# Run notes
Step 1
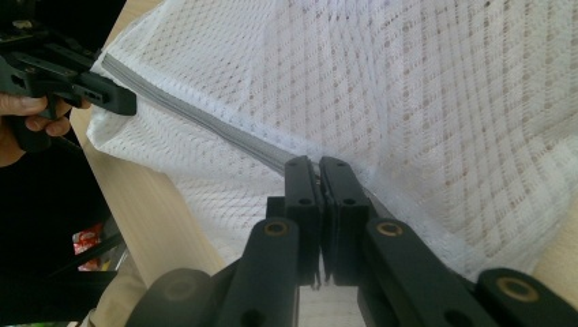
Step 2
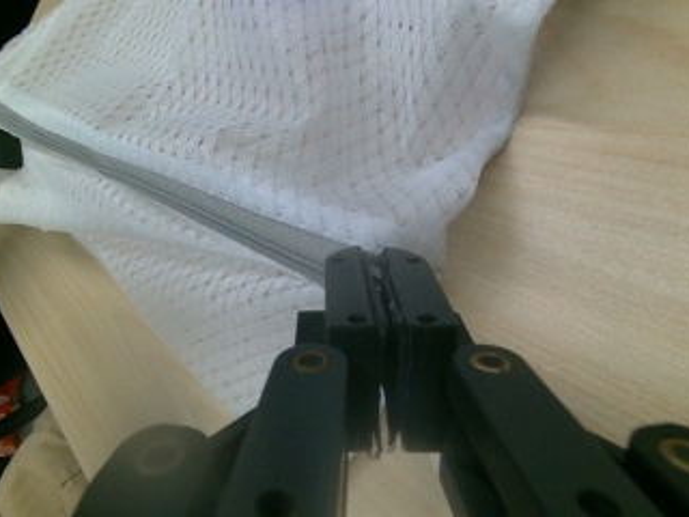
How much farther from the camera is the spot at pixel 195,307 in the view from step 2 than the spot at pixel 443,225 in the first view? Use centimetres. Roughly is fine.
7

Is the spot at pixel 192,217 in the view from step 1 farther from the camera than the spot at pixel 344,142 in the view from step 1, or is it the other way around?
spot at pixel 192,217 in the view from step 1

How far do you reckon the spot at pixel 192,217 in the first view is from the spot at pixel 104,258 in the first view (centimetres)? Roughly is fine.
168

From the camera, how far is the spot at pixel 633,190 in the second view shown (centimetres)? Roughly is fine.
12

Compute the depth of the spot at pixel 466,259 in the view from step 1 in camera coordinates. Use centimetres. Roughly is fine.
9

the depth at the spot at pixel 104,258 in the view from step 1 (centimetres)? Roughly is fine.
156

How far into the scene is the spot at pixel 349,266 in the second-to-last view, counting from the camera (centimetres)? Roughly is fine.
8

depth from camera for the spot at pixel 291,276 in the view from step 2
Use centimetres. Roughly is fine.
15

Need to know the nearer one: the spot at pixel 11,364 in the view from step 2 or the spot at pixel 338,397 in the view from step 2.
spot at pixel 338,397 in the view from step 2

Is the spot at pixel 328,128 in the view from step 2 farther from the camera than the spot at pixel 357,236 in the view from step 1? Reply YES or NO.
YES

